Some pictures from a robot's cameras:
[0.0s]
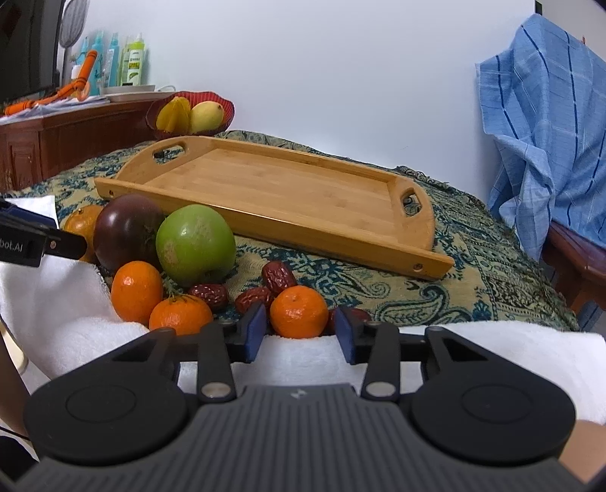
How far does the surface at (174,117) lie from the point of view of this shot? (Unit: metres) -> 0.512
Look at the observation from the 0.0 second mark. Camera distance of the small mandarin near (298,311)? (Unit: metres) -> 0.163
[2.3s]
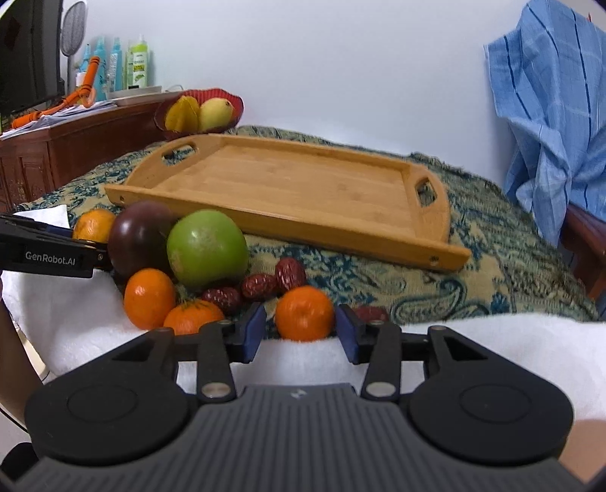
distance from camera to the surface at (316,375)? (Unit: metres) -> 0.130
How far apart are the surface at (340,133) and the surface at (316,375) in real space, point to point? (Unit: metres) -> 0.724
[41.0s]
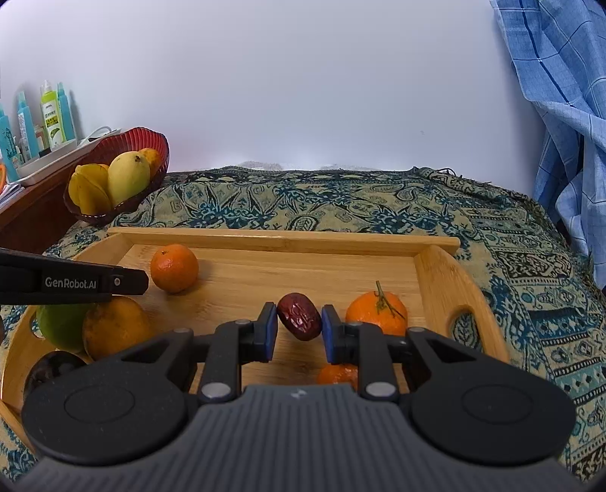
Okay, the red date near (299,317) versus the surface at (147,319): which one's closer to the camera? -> red date near (299,317)
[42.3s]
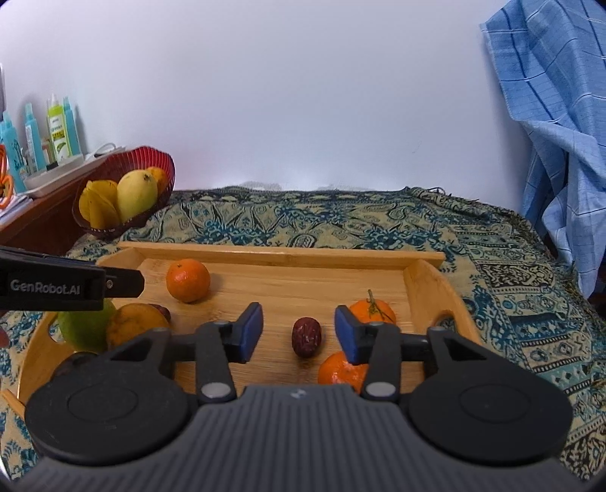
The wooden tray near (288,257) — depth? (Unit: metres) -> 0.279
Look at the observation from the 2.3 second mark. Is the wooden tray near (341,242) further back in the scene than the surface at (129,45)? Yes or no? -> no
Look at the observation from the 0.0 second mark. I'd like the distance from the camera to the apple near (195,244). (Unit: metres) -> 0.169
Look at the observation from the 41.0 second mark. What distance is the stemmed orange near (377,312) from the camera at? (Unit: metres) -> 0.156
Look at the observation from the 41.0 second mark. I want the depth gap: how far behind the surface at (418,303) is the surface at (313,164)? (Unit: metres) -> 0.369
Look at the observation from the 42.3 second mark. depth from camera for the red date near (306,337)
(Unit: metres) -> 0.189
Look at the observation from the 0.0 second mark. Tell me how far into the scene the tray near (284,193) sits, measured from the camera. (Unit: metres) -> 0.327
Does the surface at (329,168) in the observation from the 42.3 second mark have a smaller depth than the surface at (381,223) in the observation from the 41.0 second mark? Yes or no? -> no
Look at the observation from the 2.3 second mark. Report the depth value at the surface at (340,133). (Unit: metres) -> 0.744
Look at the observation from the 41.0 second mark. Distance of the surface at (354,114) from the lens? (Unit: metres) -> 0.495
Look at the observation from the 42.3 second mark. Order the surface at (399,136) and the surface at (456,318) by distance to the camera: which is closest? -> surface at (456,318)
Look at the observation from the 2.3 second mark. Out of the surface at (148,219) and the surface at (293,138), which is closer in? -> surface at (148,219)
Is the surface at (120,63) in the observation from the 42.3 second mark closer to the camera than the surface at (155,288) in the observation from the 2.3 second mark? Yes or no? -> no
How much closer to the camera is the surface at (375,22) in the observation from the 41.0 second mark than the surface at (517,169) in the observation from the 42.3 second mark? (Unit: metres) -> 0.114
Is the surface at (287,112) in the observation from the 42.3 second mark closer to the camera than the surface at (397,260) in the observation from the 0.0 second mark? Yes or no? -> no
